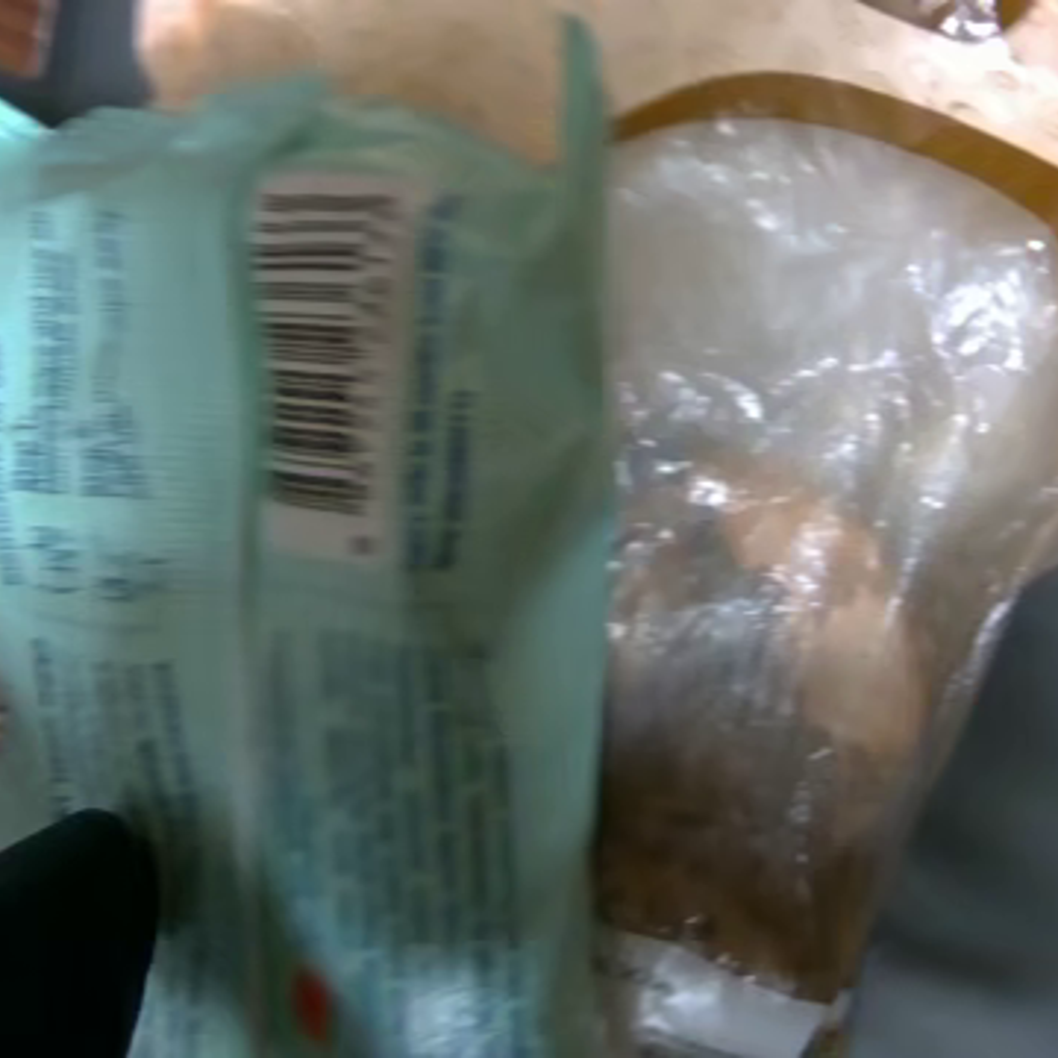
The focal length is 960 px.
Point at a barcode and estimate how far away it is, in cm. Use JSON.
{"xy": [330, 224], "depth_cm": 7.2}
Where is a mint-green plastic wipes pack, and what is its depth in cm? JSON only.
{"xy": [233, 324], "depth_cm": 7.6}
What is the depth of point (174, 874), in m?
0.089
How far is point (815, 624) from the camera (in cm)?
10.1
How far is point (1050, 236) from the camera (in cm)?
10.2
